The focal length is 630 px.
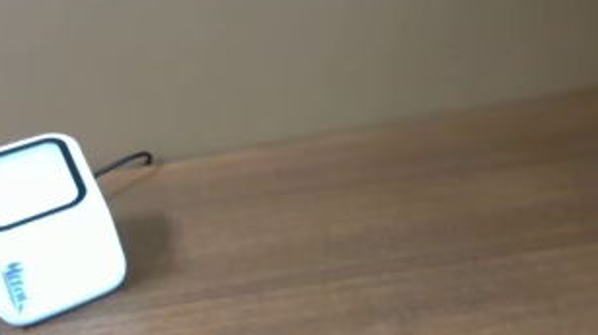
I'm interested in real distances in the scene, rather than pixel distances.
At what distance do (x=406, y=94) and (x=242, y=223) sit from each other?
23.3 centimetres

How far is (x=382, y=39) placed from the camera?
24.22 inches

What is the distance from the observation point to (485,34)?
622 millimetres

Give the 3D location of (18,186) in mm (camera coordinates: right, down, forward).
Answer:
(-204, 13, 464)

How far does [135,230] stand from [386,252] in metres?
0.21

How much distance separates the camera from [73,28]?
0.58 metres

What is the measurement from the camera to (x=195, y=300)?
17.17 inches

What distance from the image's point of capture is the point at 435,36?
618 mm

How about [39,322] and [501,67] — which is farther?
[501,67]

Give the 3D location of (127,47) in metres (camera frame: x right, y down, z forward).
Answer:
(-0.161, -0.113, 0.595)

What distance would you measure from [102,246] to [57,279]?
3.6 centimetres

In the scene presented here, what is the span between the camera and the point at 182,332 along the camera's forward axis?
1.342ft

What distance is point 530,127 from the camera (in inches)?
23.62

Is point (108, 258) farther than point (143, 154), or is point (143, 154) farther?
point (143, 154)

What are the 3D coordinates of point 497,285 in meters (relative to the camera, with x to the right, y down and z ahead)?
(0.127, 0.075, 0.404)

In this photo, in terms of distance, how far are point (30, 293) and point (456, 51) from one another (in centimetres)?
44.1

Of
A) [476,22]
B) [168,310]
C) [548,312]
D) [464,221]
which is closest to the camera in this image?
[548,312]

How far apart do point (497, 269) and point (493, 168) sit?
0.14 meters

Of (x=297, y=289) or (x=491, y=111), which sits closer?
(x=297, y=289)

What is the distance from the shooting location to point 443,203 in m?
0.50

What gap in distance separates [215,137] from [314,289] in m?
0.26

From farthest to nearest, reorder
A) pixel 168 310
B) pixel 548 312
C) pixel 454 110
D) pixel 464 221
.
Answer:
pixel 454 110 > pixel 464 221 > pixel 168 310 > pixel 548 312

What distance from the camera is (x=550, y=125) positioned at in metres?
0.59
